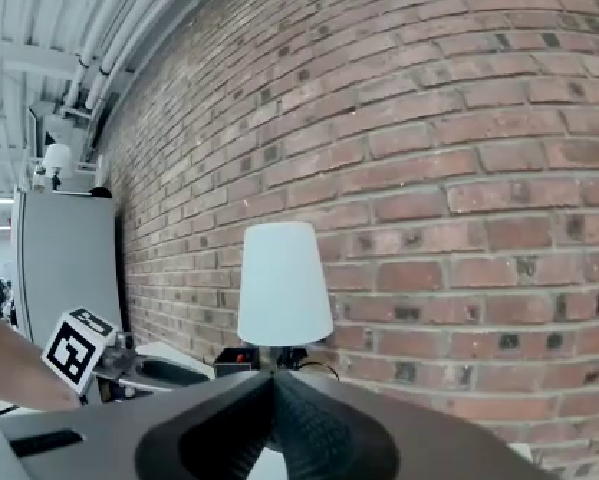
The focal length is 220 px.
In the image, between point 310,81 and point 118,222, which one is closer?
point 310,81

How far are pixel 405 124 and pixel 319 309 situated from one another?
1.162ft

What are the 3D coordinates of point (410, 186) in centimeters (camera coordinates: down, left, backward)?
(-9.4, -18.9, -35.8)

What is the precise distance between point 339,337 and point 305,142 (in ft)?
1.35

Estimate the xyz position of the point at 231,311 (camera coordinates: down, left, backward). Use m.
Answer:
(0.196, 0.186, -0.558)

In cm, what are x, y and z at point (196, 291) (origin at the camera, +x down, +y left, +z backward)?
(16.5, 34.0, -64.9)

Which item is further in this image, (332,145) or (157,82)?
(157,82)

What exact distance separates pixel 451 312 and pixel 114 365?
483 mm

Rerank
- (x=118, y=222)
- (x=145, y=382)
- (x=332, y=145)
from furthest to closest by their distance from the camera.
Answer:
(x=118, y=222), (x=332, y=145), (x=145, y=382)

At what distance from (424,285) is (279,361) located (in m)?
0.28

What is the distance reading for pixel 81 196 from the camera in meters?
0.82

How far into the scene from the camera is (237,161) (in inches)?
22.28

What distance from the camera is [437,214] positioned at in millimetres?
334

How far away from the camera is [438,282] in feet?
1.07

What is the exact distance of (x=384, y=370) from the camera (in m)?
0.35

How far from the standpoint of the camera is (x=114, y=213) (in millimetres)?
986

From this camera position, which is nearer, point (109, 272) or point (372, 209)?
point (372, 209)

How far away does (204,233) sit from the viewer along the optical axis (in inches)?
24.84

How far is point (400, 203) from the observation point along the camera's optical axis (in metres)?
0.36

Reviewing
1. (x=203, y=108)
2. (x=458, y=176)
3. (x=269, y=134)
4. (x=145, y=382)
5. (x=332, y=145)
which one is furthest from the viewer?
(x=203, y=108)

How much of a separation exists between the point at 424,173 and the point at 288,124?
0.32 metres

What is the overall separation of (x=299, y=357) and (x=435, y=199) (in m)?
0.35

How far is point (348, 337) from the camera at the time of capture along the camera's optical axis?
1.295 ft
